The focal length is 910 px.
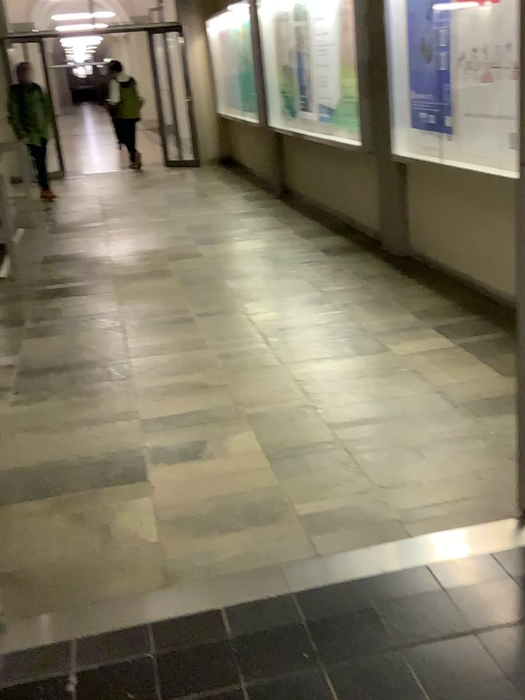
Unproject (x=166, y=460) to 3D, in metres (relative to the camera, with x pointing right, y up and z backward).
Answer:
(-0.37, -0.43, -3.56)

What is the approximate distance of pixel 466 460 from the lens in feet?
10.8

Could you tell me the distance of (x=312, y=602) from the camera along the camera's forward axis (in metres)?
2.50

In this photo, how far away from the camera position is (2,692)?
89.4 inches

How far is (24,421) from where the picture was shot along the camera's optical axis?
161 inches

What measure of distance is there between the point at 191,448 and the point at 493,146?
2388mm

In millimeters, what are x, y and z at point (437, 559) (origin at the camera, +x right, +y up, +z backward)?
(511, -615, -2636)

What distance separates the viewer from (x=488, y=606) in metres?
2.38

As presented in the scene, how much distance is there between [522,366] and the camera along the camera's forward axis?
106 inches

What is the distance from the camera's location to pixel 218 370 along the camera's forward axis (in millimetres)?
4566

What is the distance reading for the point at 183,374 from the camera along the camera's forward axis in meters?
4.55

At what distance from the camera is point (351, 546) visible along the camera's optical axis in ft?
9.07

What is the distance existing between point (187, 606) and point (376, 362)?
218 centimetres

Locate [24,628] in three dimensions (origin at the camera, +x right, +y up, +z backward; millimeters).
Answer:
(-653, -766, -2528)
